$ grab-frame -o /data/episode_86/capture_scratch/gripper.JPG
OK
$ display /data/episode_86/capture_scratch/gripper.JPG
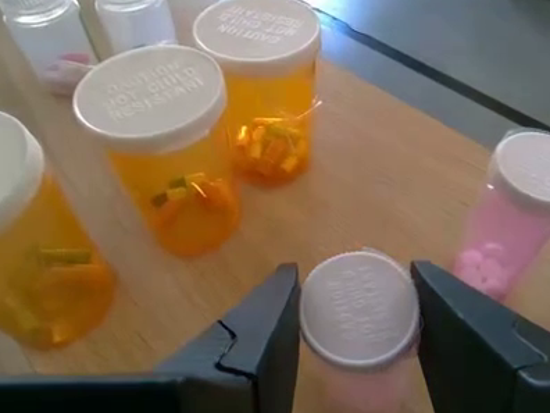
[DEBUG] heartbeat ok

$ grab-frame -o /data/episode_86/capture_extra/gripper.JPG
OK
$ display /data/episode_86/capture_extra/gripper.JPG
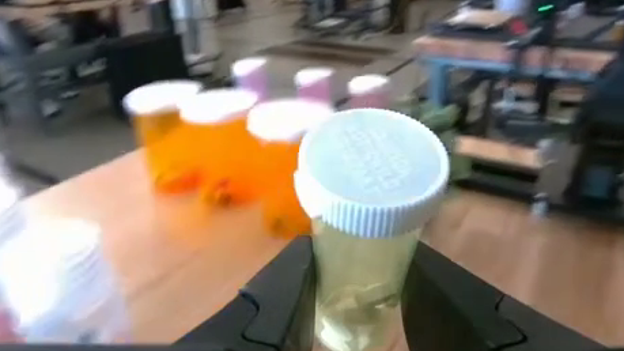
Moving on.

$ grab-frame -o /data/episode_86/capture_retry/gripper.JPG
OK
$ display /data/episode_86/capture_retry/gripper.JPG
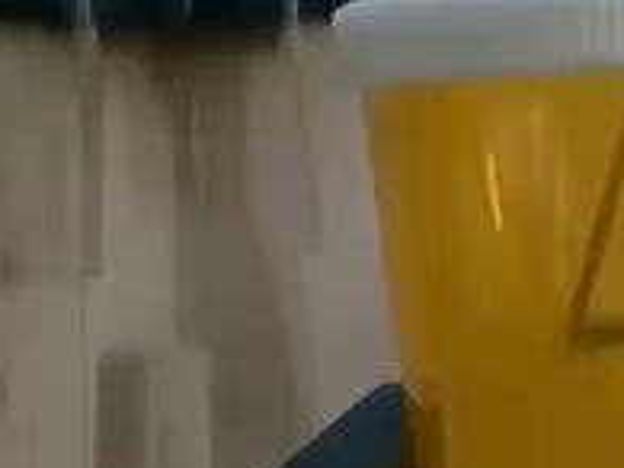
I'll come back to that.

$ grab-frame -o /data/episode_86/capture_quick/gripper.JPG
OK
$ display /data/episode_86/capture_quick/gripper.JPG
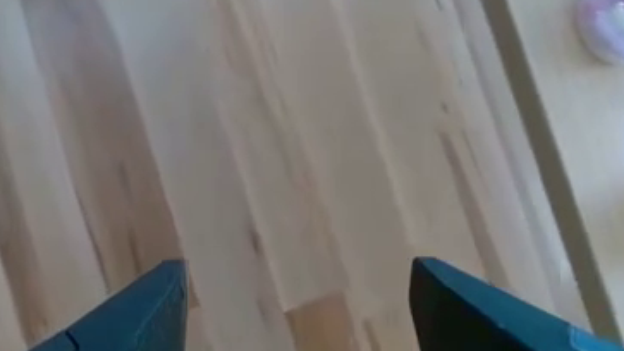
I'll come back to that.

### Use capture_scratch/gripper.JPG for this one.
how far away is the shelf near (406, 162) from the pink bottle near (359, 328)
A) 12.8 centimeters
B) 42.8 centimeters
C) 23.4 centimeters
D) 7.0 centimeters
A

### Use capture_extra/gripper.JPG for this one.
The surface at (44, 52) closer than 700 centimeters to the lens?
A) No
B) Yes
B

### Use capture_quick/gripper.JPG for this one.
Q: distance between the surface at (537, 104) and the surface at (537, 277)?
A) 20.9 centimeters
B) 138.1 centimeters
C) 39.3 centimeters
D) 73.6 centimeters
A

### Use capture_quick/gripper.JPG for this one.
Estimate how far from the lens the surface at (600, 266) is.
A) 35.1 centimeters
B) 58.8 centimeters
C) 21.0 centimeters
C

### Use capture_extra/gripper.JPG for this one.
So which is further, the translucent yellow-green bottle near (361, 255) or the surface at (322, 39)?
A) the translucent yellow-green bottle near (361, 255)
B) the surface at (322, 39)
B

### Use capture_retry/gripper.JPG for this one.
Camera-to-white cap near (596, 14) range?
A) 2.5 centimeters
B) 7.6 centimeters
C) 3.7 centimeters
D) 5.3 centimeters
B

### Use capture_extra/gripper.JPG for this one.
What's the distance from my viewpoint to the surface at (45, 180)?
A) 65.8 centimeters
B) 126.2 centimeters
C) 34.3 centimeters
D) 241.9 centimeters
D

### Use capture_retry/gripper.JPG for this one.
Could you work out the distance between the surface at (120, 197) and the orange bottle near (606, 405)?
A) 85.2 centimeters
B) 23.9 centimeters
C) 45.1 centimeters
C

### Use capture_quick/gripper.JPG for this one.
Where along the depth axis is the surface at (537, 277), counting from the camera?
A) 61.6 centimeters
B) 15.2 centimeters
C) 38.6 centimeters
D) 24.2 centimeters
C

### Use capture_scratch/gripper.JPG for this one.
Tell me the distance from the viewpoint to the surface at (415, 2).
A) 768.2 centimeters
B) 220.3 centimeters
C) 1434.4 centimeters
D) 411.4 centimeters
B

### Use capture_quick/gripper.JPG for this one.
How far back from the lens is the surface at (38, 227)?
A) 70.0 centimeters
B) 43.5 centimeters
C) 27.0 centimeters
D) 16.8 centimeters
C

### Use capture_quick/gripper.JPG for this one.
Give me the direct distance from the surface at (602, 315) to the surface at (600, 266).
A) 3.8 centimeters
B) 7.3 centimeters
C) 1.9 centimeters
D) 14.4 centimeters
C

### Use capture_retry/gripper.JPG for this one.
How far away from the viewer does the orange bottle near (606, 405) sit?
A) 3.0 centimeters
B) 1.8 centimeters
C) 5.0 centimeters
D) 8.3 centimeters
D

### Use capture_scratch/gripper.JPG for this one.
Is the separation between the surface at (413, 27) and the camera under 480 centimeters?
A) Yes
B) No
A

